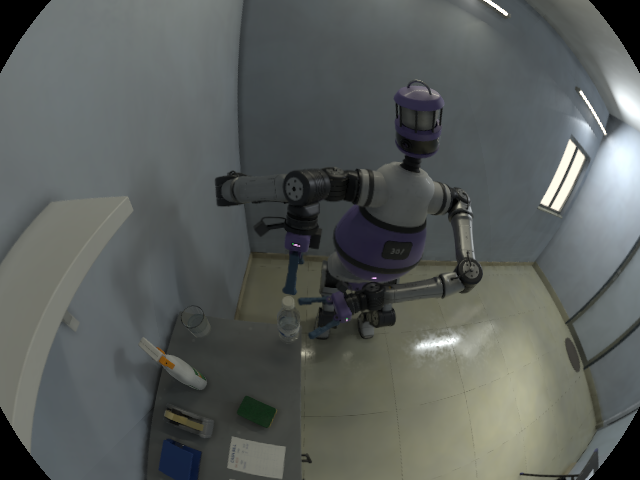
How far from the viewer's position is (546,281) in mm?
1960

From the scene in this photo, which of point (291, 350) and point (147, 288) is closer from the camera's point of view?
point (147, 288)

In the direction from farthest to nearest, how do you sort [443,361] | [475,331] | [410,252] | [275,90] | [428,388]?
[475,331] > [443,361] > [428,388] > [275,90] > [410,252]

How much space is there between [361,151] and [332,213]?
52.7 centimetres

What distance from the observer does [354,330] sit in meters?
1.508

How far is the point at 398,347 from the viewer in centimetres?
141.6

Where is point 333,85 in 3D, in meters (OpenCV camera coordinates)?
(0.077, -0.883, 1.025)

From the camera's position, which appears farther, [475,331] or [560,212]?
[560,212]

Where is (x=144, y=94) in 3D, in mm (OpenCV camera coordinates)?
(-455, -377, 340)

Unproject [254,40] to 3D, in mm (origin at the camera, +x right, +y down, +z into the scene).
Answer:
(-364, -1107, 806)

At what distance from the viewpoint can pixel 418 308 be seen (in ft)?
5.546

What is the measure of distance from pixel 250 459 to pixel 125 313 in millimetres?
500

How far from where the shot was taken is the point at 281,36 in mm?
806

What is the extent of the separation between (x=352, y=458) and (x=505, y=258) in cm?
282.2

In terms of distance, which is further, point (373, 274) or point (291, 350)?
point (373, 274)

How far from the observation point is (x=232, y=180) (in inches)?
19.97

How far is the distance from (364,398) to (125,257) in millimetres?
1448

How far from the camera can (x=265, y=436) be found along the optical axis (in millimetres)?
402

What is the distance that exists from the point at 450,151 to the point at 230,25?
1.582 m

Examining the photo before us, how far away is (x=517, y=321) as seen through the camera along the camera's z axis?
1.566 m

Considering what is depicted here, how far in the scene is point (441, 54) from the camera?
2.717 feet

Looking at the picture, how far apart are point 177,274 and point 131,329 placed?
0.986ft

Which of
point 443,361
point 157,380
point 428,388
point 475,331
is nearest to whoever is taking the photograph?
point 157,380
